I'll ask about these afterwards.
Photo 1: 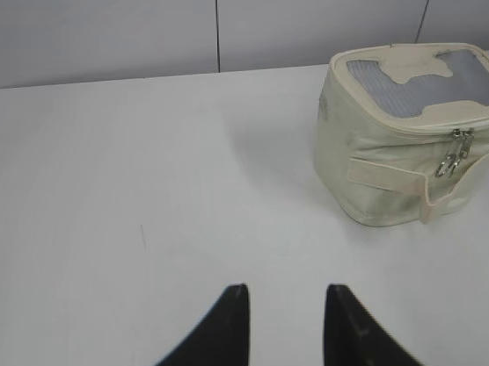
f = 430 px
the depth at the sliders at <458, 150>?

approximately 0.409 m

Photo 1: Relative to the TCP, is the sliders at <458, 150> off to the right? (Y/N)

Y

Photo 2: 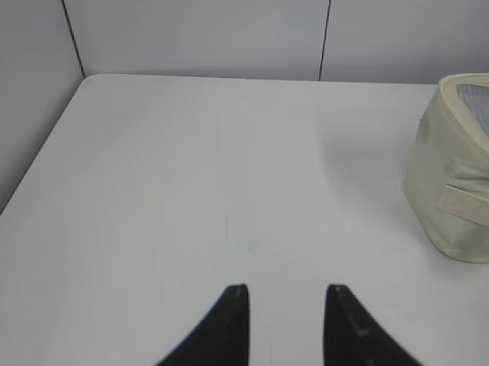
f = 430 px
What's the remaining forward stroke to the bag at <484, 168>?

approximately 0.249 m

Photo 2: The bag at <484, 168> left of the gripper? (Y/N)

N

